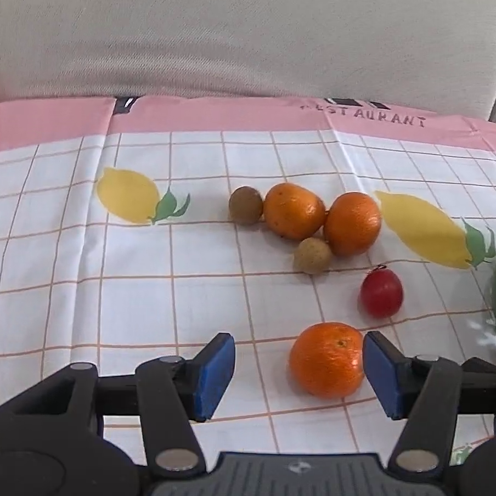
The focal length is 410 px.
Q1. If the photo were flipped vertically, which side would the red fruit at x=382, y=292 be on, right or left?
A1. Right

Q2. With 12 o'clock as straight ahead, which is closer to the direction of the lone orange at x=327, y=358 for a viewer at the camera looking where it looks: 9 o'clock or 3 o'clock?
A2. 3 o'clock

